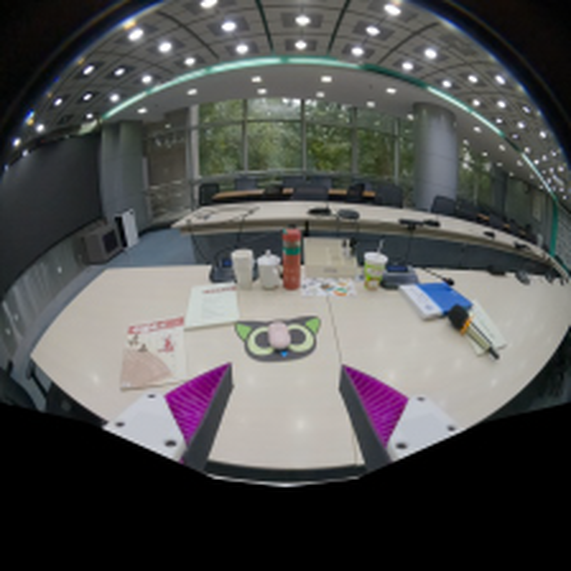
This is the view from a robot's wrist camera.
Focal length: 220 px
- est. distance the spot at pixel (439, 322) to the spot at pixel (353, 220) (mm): 1365
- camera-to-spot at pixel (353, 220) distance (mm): 1816
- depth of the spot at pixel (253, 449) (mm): 334
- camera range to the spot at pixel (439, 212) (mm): 3006
